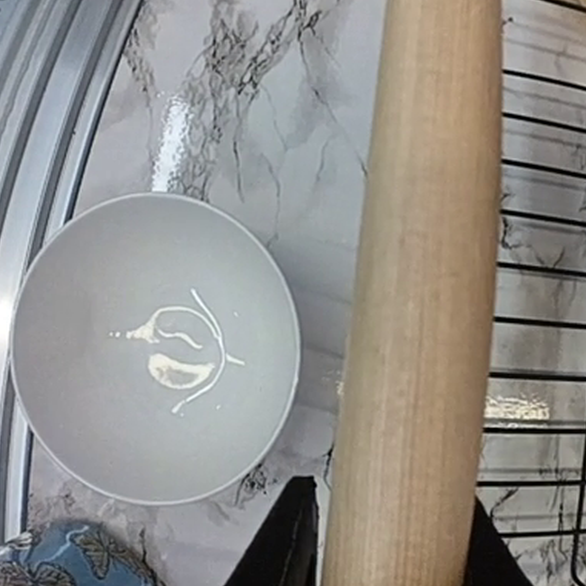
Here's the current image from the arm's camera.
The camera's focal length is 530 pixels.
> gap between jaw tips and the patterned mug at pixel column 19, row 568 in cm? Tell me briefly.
Distance is 16.3 centimeters.
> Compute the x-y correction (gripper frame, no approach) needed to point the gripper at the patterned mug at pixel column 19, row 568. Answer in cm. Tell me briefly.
Shift 13.3 centimeters to the left and 9.4 centimeters down.
